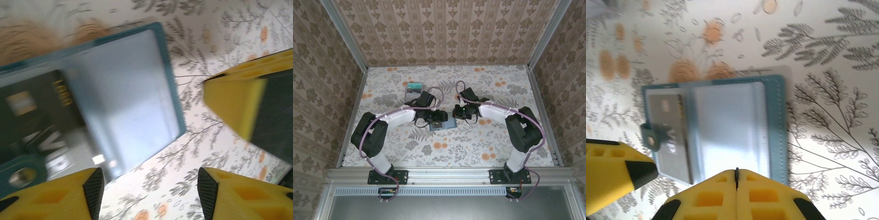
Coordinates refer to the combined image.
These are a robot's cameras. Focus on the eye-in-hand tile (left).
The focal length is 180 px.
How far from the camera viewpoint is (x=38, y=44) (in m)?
0.10

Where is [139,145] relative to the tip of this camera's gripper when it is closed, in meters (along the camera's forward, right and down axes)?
(0.052, -0.009, -0.006)

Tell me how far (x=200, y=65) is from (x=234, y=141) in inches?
5.01

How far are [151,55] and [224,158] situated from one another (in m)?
0.18

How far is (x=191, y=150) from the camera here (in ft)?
0.65

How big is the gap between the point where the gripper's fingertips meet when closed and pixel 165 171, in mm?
92

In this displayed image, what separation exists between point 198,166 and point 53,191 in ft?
0.57

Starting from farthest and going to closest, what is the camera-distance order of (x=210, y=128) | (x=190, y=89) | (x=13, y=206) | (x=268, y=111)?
(x=210, y=128) > (x=190, y=89) > (x=268, y=111) > (x=13, y=206)

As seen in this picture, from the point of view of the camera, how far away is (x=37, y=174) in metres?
0.09

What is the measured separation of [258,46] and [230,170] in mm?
180

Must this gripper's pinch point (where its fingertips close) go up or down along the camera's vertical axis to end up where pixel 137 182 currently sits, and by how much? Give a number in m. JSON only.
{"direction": "down", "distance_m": 0.031}

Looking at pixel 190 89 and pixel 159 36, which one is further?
pixel 190 89

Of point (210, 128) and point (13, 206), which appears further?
point (210, 128)

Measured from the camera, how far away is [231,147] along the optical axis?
246mm

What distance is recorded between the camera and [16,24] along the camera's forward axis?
97mm

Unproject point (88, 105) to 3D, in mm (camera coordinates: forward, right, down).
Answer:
(117, -39, -3)

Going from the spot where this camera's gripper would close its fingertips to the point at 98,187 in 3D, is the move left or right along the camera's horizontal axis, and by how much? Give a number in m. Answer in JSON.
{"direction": "left", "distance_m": 0.027}

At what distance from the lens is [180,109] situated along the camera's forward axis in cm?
16.9

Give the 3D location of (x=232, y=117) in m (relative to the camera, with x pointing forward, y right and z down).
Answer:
(0.099, 0.047, 0.004)

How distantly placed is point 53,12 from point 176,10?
10.2 centimetres

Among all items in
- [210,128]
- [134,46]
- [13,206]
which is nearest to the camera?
[13,206]

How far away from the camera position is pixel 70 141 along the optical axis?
112mm

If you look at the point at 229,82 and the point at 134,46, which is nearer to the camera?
the point at 229,82

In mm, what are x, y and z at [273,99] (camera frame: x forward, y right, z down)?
(83, 59, -5)

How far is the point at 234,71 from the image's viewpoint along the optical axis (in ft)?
0.36

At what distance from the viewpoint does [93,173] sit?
83 mm

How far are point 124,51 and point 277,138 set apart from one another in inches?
4.16
